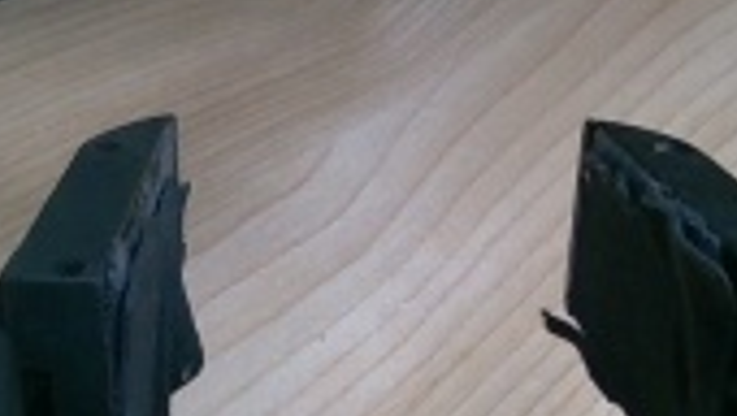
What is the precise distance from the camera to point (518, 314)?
20.2 cm

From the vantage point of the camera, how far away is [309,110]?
0.665ft

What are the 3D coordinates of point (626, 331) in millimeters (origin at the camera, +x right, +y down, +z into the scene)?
(25, 12, 96)

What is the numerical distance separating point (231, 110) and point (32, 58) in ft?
0.136

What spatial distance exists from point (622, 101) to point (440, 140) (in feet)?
0.183

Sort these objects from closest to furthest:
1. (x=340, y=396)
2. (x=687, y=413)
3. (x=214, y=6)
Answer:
(x=687, y=413) → (x=340, y=396) → (x=214, y=6)

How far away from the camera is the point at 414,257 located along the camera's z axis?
0.198 m

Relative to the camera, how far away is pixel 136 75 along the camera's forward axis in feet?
0.623

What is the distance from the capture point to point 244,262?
18.2 centimetres

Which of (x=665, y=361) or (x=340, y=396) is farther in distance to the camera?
(x=340, y=396)

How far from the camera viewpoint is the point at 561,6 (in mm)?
247

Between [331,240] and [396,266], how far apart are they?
1.5cm

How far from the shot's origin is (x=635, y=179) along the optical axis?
95mm

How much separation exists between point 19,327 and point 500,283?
14.2 centimetres

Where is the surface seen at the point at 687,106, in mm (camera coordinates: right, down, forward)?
(81, -26, 249)

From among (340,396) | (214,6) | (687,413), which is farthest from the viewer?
(214,6)

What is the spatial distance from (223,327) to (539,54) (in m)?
0.111

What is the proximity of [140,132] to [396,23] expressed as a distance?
12.8cm

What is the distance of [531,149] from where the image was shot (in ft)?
0.730

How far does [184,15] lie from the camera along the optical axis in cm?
20.0

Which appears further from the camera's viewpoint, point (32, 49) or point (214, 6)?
point (214, 6)

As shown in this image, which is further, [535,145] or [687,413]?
[535,145]

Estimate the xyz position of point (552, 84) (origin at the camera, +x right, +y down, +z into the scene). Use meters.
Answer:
(0.044, -0.030, 0.234)
